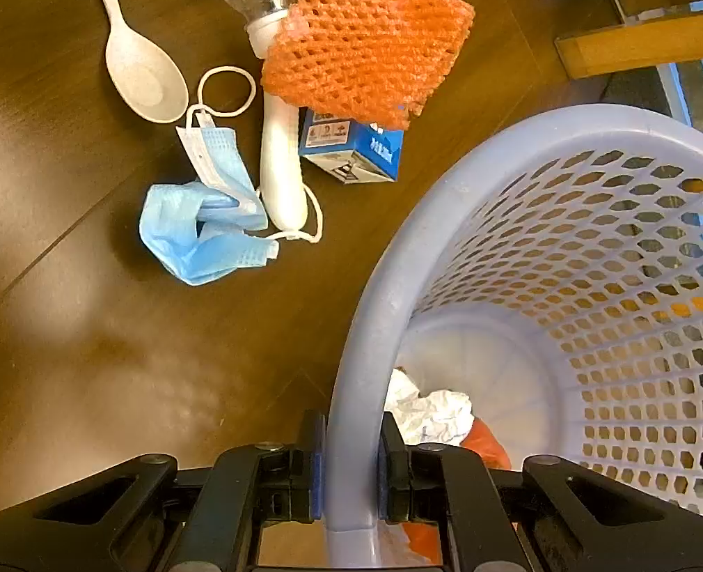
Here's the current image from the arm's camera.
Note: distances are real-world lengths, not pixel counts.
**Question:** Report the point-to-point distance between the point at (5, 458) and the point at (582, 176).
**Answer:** 25.7cm

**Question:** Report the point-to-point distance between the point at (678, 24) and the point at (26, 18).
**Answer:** 53.8cm

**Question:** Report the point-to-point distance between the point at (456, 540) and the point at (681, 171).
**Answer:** 15.1cm

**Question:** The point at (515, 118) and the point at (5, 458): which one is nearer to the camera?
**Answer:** the point at (5, 458)

